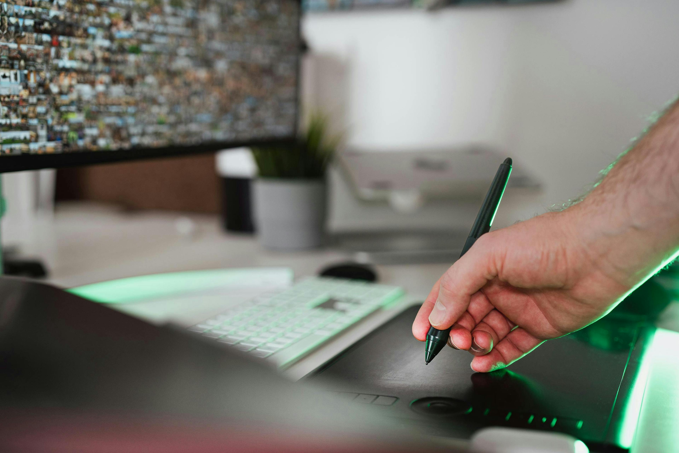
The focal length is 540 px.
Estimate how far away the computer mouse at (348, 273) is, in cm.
69.2
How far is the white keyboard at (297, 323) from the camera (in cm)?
49.9
